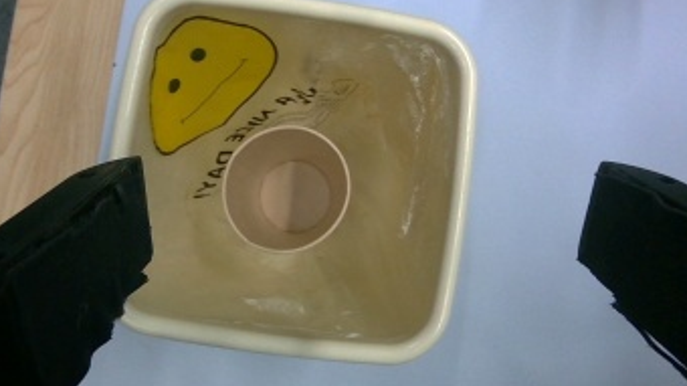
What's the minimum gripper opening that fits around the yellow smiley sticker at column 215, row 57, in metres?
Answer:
0.070
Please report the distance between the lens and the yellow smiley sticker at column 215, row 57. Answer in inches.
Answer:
9.1
